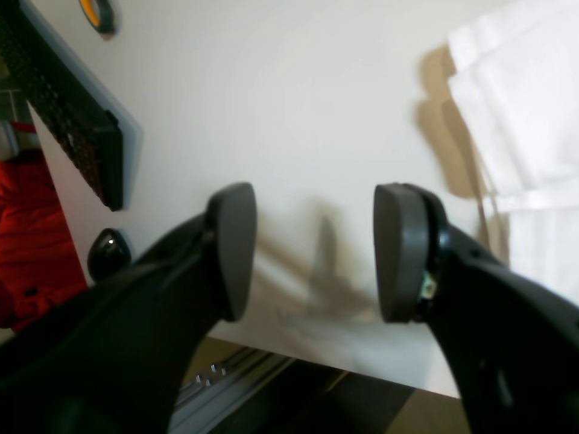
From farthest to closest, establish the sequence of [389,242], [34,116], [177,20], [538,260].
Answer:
[34,116] > [177,20] > [538,260] > [389,242]

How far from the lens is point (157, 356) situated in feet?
0.244

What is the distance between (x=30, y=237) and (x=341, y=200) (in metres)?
1.066

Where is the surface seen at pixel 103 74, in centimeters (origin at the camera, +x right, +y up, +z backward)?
(-21.2, 16.4, -40.0)

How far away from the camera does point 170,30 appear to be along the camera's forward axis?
29.3 centimetres

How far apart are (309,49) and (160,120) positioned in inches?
7.68

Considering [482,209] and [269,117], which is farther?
[269,117]

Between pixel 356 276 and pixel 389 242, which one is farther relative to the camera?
pixel 356 276

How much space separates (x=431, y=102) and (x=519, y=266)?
3.50 inches

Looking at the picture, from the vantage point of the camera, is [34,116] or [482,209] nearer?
[482,209]

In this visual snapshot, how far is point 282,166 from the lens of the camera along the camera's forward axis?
0.241 m

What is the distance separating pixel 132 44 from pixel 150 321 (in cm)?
35.4

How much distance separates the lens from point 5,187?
937 millimetres

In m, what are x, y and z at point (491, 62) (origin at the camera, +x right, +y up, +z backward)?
(0.082, 0.063, -0.126)

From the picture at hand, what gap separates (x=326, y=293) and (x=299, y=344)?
0.065 meters

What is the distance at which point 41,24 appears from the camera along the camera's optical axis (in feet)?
1.635

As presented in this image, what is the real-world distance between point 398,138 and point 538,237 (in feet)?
0.272

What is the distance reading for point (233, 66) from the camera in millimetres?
251

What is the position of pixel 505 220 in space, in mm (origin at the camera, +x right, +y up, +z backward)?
(98, -1, -139)

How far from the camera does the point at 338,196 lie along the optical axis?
8.38 inches

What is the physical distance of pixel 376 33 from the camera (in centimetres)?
17.1

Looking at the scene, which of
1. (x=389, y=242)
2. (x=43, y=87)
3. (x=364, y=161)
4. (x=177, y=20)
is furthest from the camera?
(x=43, y=87)

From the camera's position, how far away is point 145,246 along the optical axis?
43.5 centimetres
